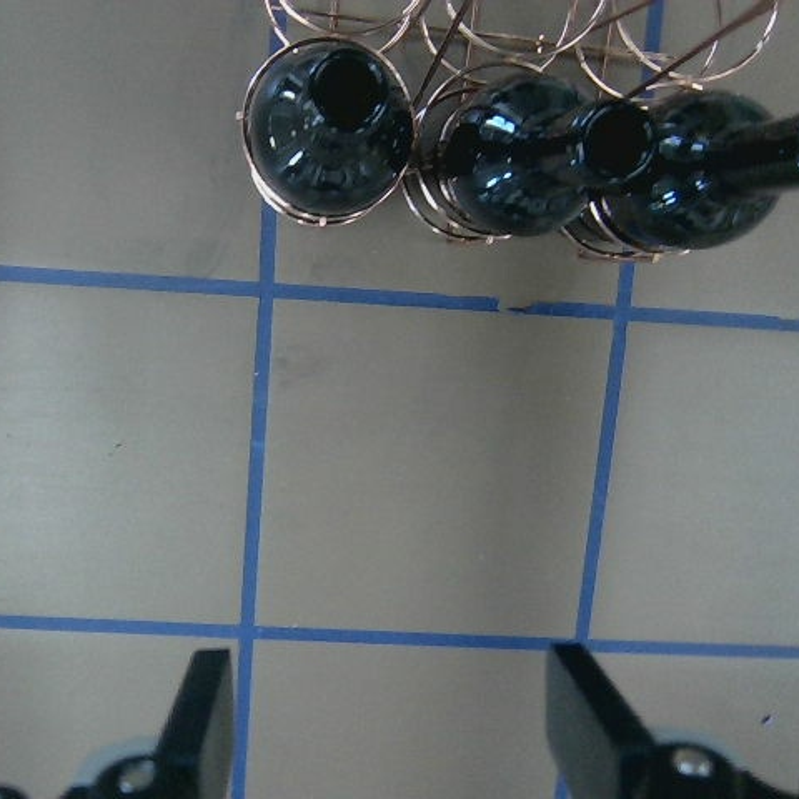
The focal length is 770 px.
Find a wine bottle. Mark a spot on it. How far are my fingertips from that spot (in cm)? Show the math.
Where the fingertips would meet: pixel (388, 683), depth ≈ 16.0 cm
Wine bottle: pixel (328, 125), depth ≈ 24.2 cm
Ahead = object depth - fingertip depth = 24.2 - 16.0 = 8.2 cm
Right of the fingertips ≈ -1.3 cm
Down from the fingertips ≈ -14.5 cm
Total distance = √(ahead² + right² + down²) = √(8.2² + (-1.3)² + (-14.5)²) = 16.7 cm
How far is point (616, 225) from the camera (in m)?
0.389
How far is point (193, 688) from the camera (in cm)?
13.5
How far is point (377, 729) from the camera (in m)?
0.555
